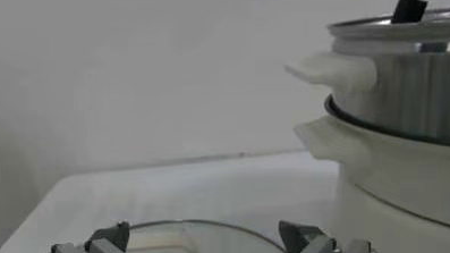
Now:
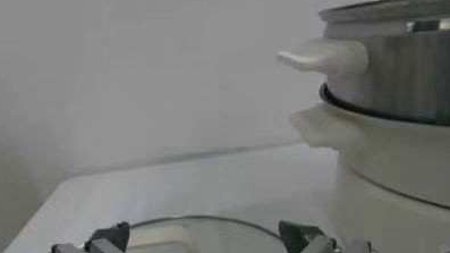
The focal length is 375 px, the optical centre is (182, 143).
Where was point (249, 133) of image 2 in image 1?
[250, 139]
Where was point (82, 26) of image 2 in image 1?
[88, 26]
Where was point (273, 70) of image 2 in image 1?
[277, 79]
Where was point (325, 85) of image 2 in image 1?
[331, 98]
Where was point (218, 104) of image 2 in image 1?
[220, 110]
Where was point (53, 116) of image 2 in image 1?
[56, 114]
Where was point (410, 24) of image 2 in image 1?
[419, 44]
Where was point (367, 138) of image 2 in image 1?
[371, 154]
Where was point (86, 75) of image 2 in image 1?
[91, 75]
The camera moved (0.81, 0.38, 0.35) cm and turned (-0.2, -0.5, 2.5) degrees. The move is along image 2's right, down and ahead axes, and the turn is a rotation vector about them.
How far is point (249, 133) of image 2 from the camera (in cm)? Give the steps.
Same point in image 1: (250, 139)
Lens distortion: small
Corrected for the turn = (250, 139) rotated by (0.2, 0.5, -2.5) degrees = (253, 135)
Shift in x = 253 - 249 = 4 px, too small to triangulate
Depth by eye ≈ 67.0 cm
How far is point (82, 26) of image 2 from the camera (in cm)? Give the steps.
Same point in image 1: (88, 26)
Lens distortion: small
Corrected for the turn = (88, 26) rotated by (0.2, 0.5, -2.5) degrees = (86, 29)
Shift in x = 86 - 82 = 4 px, too small to triangulate
Depth by eye ≈ 63.2 cm
